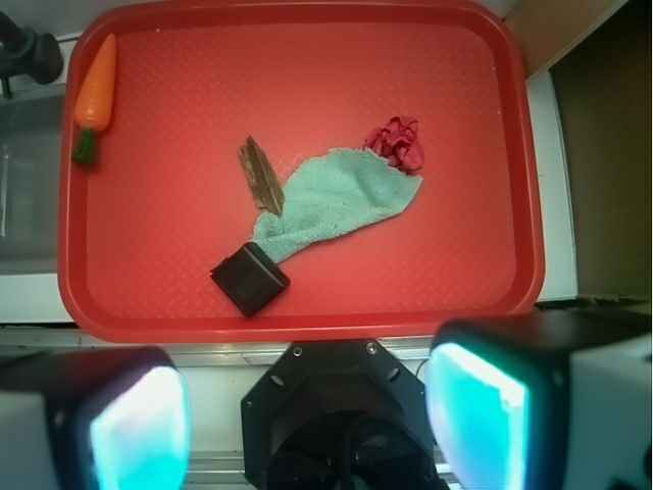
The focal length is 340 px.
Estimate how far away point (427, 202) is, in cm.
29.2
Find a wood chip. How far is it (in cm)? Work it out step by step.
Position in the image: (260, 176)
Opposite edges: (246, 139), (276, 216)
Apparent span = sqrt((276 - 246)**2 + (216 - 139)**2) = 83 px
True span ~ 7.0 cm
Distance from the camera = focal length * true span / apparent span = 340 * 7.0 / 83 = 28.7 cm
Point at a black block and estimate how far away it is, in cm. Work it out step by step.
Position in the image: (250, 279)
Opposite edges: (230, 256), (270, 301)
Apparent span = sqrt((270 - 230)**2 + (301 - 256)**2) = 60 px
True span ~ 4.7 cm
Distance from the camera = focal length * true span / apparent span = 340 * 4.7 / 60 = 26.6 cm
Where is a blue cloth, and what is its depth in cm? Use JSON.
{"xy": [341, 200], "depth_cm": 28.3}
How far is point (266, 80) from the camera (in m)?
0.297
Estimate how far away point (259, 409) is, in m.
0.258
